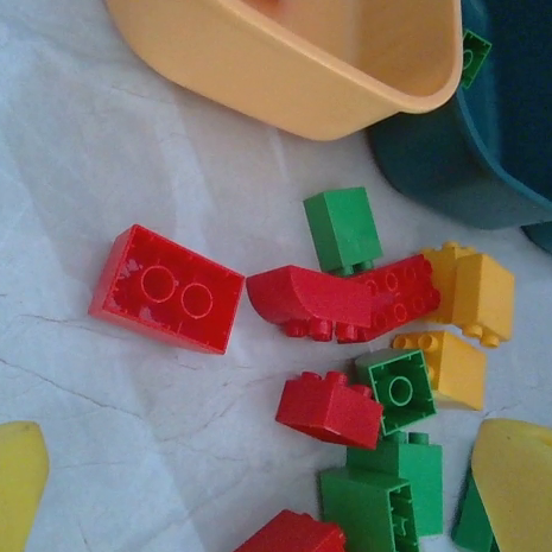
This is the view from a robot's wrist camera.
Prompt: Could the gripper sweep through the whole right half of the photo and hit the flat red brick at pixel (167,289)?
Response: no

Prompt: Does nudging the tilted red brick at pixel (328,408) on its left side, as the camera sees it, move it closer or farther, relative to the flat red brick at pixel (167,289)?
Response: farther

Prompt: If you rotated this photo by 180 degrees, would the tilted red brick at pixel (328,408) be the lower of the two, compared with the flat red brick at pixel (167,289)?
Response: no

